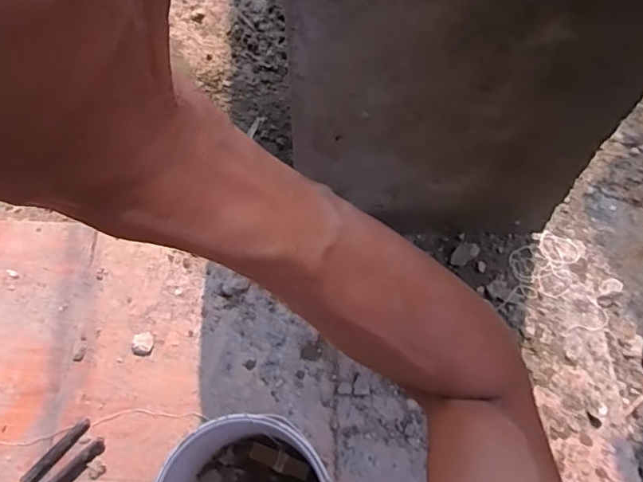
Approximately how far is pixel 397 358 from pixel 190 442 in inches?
14.25

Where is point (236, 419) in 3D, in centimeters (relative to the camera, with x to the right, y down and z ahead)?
(-9.3, 19.1, 57.1)

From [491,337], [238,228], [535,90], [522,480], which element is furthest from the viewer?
[535,90]

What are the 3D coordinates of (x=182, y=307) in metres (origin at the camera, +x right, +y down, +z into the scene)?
(-0.219, 0.105, 0.825)

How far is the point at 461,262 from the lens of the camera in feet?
2.834

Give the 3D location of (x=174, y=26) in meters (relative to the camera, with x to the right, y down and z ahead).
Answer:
(-0.283, -0.409, 1.003)

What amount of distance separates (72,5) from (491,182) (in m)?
0.741

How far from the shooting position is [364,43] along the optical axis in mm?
536

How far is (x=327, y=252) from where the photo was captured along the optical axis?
8.83 inches

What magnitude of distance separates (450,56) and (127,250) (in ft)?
1.915

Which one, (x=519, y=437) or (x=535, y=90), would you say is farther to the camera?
(x=535, y=90)

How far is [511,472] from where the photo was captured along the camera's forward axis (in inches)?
10.37

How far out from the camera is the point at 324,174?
28.40 inches

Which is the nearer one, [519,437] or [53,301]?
[519,437]

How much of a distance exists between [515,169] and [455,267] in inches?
7.38

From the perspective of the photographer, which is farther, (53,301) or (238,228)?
(53,301)

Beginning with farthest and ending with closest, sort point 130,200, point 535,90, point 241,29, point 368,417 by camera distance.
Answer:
point 241,29 > point 368,417 > point 535,90 > point 130,200

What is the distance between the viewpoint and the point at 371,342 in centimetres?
27.5

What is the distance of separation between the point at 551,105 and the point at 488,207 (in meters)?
0.239

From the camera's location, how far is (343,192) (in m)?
0.765

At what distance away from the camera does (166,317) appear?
2.680ft

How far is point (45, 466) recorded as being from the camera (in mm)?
707

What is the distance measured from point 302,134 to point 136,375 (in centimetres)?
43.0
